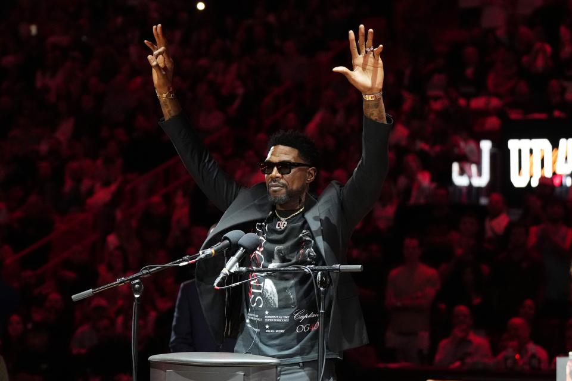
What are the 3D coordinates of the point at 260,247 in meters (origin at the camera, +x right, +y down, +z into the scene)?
(-0.11, 0.25, 8.12)

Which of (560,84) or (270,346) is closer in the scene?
(270,346)

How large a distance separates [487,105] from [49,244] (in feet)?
16.3

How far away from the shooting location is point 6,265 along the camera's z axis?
1870 cm

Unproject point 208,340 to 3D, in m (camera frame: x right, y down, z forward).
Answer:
(-0.45, 0.87, 10.75)

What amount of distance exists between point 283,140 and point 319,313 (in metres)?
1.20

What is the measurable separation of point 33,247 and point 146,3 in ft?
28.4

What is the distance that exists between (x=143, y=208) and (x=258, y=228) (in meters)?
12.1

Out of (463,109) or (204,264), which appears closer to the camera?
(204,264)

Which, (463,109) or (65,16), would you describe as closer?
(463,109)

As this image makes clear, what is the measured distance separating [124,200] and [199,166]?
12263mm

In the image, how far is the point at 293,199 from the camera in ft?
26.9

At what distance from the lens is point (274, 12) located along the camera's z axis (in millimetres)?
26766

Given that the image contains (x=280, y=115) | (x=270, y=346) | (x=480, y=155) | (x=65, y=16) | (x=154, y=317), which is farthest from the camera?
(x=65, y=16)

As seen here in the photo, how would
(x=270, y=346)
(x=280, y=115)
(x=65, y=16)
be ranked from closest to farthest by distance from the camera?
(x=270, y=346)
(x=280, y=115)
(x=65, y=16)

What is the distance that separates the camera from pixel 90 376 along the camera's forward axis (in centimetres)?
1421

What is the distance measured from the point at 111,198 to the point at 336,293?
524 inches

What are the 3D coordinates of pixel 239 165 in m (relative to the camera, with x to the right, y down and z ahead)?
(-0.49, -0.26, 19.30)

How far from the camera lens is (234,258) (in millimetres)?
7187

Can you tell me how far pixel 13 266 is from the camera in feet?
61.4

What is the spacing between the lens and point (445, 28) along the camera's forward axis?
2592 centimetres

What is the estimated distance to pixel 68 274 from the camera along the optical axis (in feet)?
58.4

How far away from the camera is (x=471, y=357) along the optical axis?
14.5 meters
